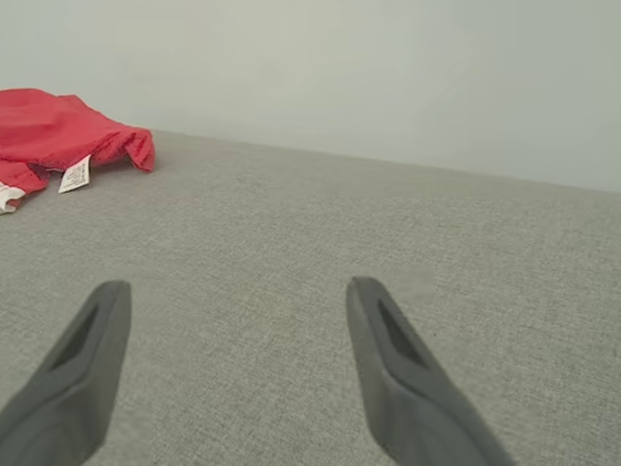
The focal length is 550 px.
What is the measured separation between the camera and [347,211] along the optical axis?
12.76 inches

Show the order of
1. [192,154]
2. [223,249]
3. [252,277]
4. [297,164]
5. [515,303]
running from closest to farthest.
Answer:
[515,303], [252,277], [223,249], [297,164], [192,154]

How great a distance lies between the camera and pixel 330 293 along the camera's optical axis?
0.835 ft

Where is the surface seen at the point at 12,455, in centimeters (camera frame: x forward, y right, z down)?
(6.3, -3.8, 2.8)

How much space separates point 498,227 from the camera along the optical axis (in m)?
0.299

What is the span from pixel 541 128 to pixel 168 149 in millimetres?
339

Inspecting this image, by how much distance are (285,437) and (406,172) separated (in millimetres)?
232

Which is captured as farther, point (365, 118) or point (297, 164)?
point (365, 118)

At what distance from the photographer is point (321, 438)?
18.5 cm

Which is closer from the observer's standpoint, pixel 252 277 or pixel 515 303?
pixel 515 303

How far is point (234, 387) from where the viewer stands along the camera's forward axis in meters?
0.208

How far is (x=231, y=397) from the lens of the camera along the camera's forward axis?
0.204m

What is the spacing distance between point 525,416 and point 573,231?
13.6 cm

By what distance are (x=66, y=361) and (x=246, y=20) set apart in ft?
1.957

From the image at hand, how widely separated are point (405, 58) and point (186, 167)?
10.39 inches

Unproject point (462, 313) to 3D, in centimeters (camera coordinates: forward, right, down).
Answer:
(23.6, 6.5, 3.5)

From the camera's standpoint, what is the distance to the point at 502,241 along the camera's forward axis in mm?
284

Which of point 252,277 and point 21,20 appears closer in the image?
point 252,277

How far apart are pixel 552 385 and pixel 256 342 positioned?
0.378 feet

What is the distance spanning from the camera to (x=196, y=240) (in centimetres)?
30.8

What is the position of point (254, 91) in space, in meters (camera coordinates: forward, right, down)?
(0.655, -0.067, -0.168)

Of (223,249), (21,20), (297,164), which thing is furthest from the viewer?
(21,20)

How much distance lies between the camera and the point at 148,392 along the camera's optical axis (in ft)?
0.689
